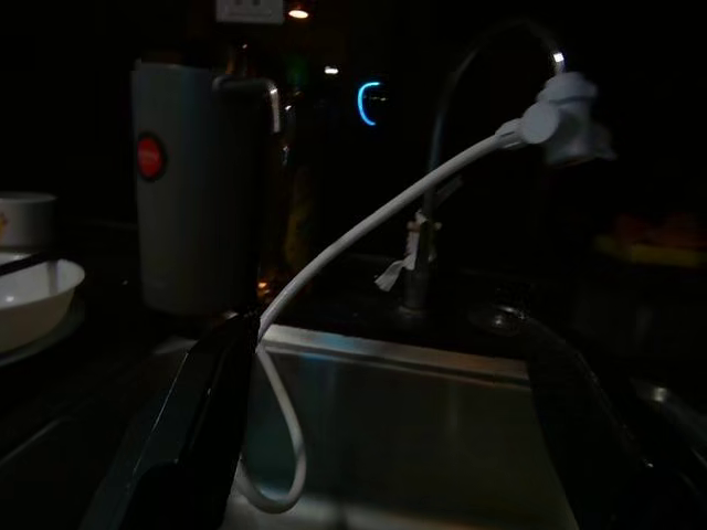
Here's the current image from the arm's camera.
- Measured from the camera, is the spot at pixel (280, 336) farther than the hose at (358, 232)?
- yes
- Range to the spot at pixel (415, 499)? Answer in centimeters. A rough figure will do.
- 48 cm
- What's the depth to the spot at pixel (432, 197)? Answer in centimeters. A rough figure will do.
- 49 cm
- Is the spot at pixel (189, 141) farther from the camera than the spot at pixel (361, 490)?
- no
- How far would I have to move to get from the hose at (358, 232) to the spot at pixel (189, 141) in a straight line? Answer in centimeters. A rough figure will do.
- 18 cm
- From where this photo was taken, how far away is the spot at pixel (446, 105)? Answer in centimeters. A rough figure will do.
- 45 cm
